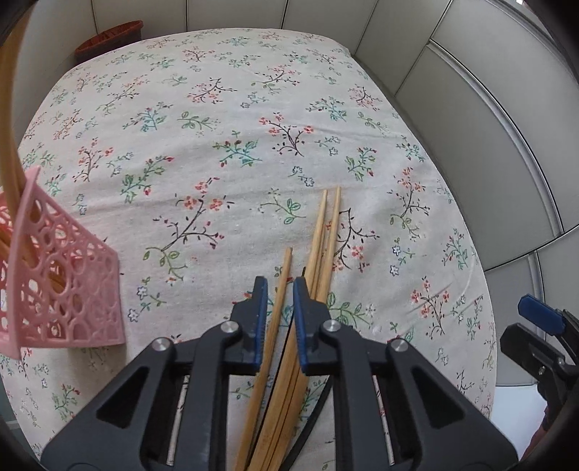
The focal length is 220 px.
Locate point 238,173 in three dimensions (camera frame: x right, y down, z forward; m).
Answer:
(-0.033, -0.044, 0.173)

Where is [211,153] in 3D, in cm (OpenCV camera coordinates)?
(-5.8, -6.3, 17.6)

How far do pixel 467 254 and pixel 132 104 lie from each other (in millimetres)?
413

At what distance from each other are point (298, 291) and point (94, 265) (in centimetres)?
12.0

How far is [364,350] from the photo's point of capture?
0.06m

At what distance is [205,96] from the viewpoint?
7.96 inches

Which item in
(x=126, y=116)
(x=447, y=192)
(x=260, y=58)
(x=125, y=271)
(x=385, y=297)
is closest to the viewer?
(x=125, y=271)

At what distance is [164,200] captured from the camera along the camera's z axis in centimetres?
15.4

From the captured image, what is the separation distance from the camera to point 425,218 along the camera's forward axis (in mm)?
187

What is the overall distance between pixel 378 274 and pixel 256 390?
0.12 m

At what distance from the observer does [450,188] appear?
57.3 cm

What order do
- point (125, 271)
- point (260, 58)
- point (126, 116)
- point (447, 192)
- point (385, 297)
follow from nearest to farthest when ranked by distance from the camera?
point (125, 271)
point (385, 297)
point (126, 116)
point (447, 192)
point (260, 58)

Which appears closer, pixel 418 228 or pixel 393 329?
pixel 393 329

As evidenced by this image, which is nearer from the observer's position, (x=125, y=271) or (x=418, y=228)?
(x=125, y=271)

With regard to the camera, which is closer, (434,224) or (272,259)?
(272,259)

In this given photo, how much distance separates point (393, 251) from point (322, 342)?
12.7 cm

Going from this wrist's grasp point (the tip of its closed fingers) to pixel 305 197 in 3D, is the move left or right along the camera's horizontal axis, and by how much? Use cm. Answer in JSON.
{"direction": "right", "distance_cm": 2.0}

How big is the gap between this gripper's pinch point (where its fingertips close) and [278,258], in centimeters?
2.6

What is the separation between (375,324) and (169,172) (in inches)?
7.84

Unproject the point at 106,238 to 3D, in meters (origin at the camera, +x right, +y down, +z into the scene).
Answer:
(-0.134, 0.008, 0.134)

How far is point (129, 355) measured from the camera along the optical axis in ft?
0.35

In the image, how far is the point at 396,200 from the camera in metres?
0.19

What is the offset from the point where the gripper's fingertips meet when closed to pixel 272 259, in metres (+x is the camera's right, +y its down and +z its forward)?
(-0.005, -0.013, 0.021)

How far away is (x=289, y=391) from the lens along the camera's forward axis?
0.11 meters

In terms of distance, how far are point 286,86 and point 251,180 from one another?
0.15 m

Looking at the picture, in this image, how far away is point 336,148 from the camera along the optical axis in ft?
0.66

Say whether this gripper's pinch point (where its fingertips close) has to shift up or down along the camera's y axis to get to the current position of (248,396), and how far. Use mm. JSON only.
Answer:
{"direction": "down", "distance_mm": 74}
